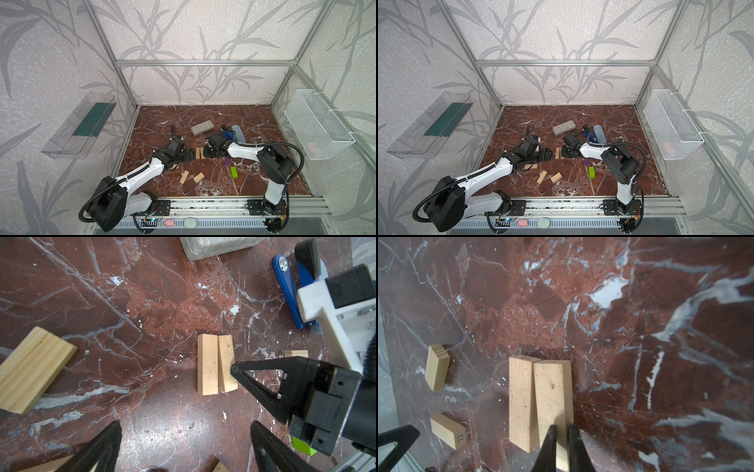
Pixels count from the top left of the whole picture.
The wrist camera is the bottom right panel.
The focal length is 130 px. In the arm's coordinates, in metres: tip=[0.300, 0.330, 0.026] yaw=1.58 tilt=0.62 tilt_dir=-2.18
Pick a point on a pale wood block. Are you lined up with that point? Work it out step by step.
Pale wood block: at (448, 431)
Where the gripper would land if lowered straight down: (559, 431)
Error right in the image ~ -0.181 m
Error up in the image ~ -0.061 m
Image right, in the arm's axes = (cos(yaw), sin(yaw)) = (cos(1.58), sin(1.58)) = (-0.009, 1.000)
Image up, in the arm's axes = (-sin(yaw), cos(yaw)) = (-1.000, -0.009)
Move = error right * image right + error up * image up = -0.181 * (-0.009, 1.000) + (-0.061) * (-1.000, -0.009) = (0.063, -0.180) m
Target = tip + move = (0.300, 0.330) + (0.063, -0.180) = (0.363, 0.150) m
Distance to move = sqrt(0.063**2 + (-0.180)**2) = 0.191 m
Lined up (within 0.02 m)? 0.191 >= 0.02, so no
